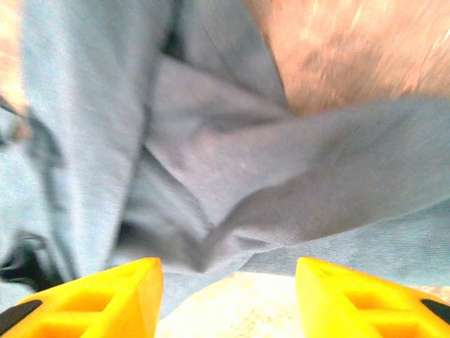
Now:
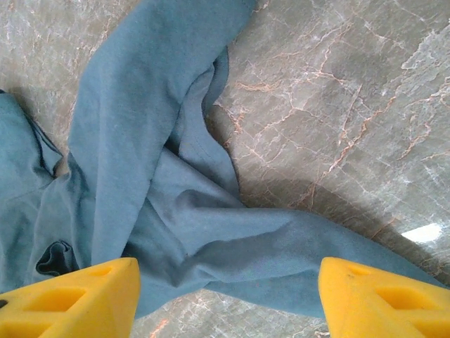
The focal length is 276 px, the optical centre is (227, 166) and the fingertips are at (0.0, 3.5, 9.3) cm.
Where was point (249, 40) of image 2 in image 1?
out of view
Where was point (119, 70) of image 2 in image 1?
out of view
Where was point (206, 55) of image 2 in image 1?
out of view
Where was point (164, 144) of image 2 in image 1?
[162, 45]
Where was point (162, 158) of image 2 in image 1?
[160, 67]
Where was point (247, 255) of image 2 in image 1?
[321, 199]
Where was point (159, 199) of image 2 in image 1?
[163, 142]
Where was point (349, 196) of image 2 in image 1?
out of view
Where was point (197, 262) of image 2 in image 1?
[234, 226]
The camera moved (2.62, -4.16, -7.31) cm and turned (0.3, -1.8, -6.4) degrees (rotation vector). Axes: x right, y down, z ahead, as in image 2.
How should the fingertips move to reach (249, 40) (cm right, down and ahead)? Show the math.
In image 1: out of view, so can't triangulate
Depth by eye ≈ 17.1 cm
Right of the camera = (x - centre x) × depth / focal length = (249 - 227) × 17.1 / 276 = 1.4 cm
Down from the camera = (y - centre y) × depth / focal length = (40 - 166) × 17.1 / 276 = -7.8 cm
Offset = (right, down, depth) - fingertips = (1.4, -7.8, 17.1) - (0.0, 3.5, 9.3) = (1.4, -11.3, 7.8) cm
Between the fingers? no
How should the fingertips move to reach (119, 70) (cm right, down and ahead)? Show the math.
In image 1: out of view, so can't triangulate
Depth by eye ≈ 17.1 cm
Right of the camera = (x - centre x) × depth / focal length = (119 - 227) × 17.1 / 276 = -6.7 cm
Down from the camera = (y - centre y) × depth / focal length = (70 - 166) × 17.1 / 276 = -5.9 cm
Offset = (right, down, depth) - fingertips = (-6.7, -5.9, 17.1) - (0.0, 3.5, 9.3) = (-6.7, -9.4, 7.8) cm
Between the fingers? no
